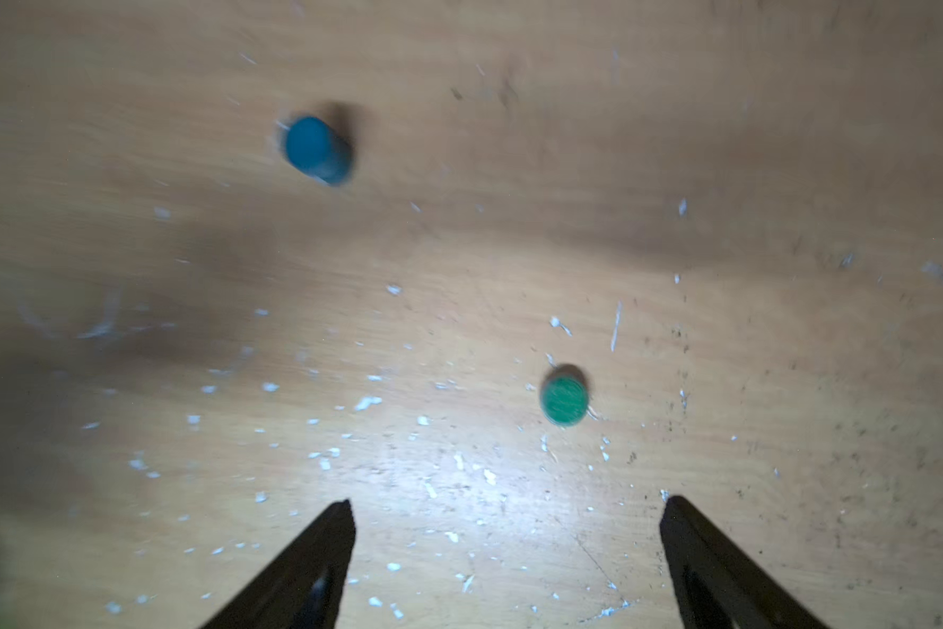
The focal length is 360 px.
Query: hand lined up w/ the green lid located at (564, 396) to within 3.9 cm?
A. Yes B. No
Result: B
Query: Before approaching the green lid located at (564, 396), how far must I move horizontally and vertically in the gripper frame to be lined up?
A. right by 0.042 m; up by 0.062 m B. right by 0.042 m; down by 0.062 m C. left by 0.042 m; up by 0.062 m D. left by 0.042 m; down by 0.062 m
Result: B
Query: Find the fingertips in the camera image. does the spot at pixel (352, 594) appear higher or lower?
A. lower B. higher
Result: A
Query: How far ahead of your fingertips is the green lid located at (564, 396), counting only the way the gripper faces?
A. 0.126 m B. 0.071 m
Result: A
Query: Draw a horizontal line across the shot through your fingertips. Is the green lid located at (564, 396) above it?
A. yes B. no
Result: A
